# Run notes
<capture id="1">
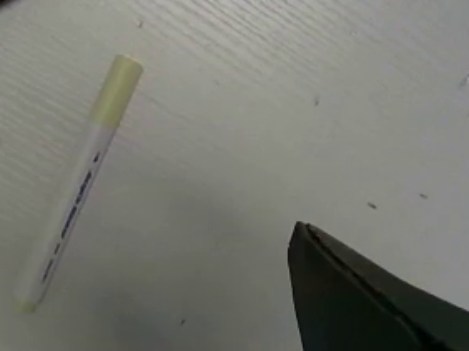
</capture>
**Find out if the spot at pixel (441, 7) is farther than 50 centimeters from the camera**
nope

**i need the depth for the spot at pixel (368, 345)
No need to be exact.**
11 centimeters

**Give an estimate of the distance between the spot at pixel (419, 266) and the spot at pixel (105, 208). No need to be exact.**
14 centimeters

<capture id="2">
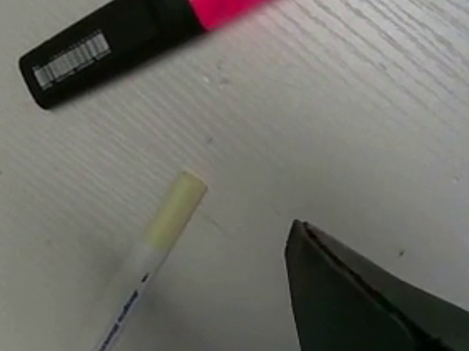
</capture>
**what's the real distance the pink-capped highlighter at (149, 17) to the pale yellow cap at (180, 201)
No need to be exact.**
7 centimeters

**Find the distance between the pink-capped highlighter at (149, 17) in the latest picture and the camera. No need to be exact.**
24 centimeters

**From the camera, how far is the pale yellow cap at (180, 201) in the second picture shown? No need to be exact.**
26 centimeters

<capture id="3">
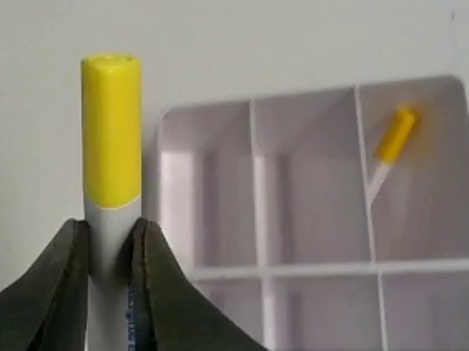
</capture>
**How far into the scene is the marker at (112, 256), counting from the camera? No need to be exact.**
15 centimeters

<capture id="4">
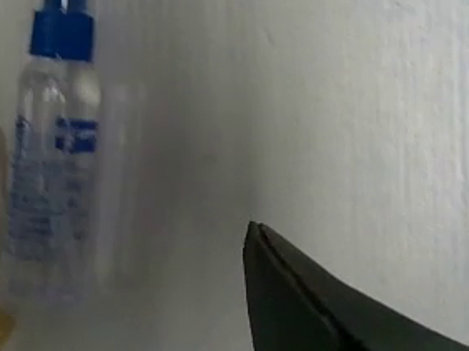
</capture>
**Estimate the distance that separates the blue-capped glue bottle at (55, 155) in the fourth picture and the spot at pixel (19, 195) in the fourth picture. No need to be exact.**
2 centimeters

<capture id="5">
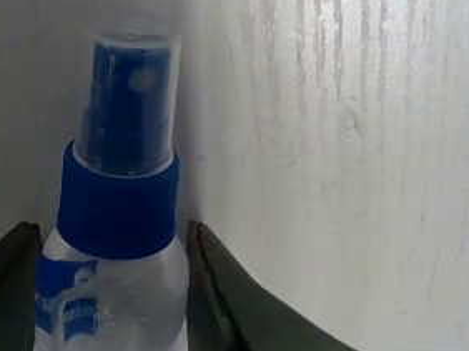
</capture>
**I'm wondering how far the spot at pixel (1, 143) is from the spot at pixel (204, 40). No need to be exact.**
5 centimeters

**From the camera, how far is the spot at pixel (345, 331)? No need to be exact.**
17 centimeters

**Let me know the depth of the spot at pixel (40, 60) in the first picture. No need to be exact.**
27 centimeters

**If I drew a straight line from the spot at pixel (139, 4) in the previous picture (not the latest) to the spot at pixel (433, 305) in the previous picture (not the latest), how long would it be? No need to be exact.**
15 centimeters

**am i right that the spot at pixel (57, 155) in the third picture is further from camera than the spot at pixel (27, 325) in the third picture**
yep

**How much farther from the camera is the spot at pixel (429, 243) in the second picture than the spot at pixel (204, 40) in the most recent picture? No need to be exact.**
12 centimeters

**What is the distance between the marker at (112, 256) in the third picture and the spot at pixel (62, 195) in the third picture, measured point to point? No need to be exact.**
28 centimeters

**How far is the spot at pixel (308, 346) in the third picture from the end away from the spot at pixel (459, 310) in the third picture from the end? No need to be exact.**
10 centimeters

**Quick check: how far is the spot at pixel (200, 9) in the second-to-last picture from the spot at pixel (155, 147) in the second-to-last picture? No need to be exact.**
5 centimeters

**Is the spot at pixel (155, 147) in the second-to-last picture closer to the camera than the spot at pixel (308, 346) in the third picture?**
yep

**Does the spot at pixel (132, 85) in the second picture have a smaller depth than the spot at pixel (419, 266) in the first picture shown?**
yep

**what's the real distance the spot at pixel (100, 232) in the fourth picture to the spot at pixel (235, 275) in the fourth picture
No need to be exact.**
6 centimeters

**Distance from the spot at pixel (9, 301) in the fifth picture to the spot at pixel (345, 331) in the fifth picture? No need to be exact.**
9 centimeters

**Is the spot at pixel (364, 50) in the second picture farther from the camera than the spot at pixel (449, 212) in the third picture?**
nope

